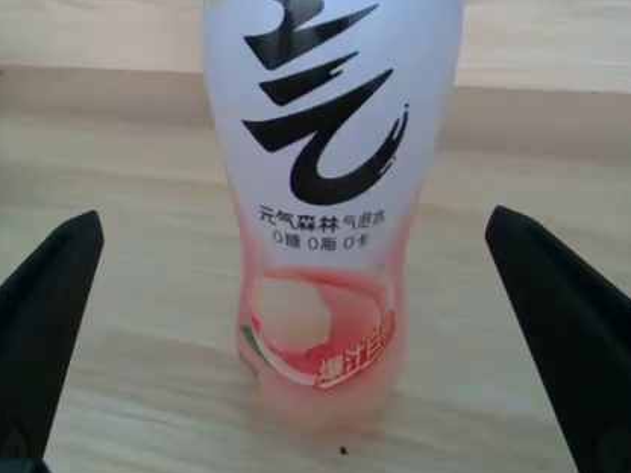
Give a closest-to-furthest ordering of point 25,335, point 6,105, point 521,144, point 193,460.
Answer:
point 25,335 < point 193,460 < point 521,144 < point 6,105

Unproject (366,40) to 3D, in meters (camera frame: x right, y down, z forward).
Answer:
(0.009, -0.038, 0.097)

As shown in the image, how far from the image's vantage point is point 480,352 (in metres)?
0.224

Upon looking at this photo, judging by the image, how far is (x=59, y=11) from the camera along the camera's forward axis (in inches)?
20.07

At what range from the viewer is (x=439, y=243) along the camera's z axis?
281mm

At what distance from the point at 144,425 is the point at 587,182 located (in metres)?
0.294

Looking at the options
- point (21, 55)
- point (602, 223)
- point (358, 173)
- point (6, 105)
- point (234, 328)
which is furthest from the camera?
point (21, 55)

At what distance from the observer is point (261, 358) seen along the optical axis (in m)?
0.170

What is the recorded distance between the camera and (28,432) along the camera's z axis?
0.245ft

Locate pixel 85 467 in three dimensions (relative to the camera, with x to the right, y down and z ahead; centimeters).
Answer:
(-8.9, 9.0, 17.9)

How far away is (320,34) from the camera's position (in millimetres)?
96

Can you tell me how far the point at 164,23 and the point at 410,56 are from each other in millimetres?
462

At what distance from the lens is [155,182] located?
338 millimetres

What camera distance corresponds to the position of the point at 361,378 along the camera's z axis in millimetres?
175

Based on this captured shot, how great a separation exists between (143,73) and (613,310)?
52.2cm

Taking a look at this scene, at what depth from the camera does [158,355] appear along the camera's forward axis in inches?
8.66

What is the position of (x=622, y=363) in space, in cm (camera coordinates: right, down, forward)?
(4.7, 1.9, 8.0)

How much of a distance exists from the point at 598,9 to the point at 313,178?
376 mm

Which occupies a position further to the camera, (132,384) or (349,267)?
(132,384)

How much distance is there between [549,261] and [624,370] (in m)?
0.029

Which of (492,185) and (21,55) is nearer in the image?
(492,185)

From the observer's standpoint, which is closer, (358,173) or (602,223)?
(358,173)

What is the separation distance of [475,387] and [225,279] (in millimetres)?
130
